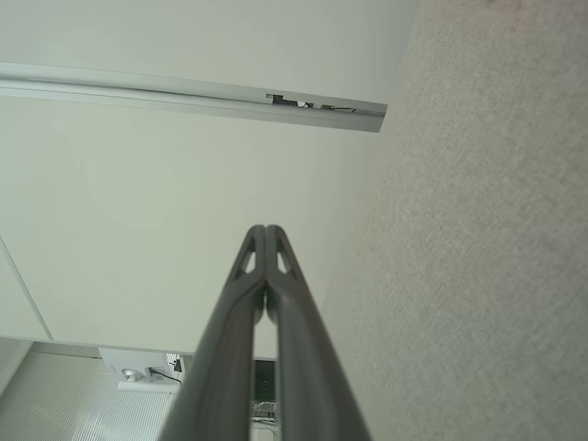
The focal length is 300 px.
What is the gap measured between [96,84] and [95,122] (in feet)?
0.27

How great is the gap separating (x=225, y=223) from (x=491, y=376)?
72.2 cm

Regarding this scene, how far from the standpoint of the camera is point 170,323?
1095 mm

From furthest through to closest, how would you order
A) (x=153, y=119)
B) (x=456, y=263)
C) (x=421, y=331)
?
(x=153, y=119) > (x=421, y=331) > (x=456, y=263)

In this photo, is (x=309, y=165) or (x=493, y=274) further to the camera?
(x=309, y=165)

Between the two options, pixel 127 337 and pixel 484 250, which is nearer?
pixel 484 250

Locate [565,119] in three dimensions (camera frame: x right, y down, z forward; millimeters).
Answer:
(125, -46, 144)

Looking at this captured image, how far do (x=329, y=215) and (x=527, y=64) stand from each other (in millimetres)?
666

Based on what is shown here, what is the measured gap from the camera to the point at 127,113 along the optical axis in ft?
2.06

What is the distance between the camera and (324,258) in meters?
0.93

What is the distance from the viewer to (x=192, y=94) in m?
0.62

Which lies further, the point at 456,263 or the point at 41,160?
the point at 41,160

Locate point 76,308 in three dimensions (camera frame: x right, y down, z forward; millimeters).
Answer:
(-787, 319, 1021)

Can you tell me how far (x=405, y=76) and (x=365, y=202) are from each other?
147 mm

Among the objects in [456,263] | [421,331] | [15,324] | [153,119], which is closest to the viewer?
[456,263]

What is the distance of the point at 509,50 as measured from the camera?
0.18 metres

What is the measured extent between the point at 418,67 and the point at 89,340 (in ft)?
4.57

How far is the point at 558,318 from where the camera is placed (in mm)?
140

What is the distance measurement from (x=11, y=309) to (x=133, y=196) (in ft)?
2.58

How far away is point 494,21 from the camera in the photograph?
191mm

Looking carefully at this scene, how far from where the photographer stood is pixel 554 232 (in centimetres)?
14.5

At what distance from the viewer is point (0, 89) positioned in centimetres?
58.3

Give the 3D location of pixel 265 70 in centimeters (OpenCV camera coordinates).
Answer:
(-5.7, -30.0, 59.4)
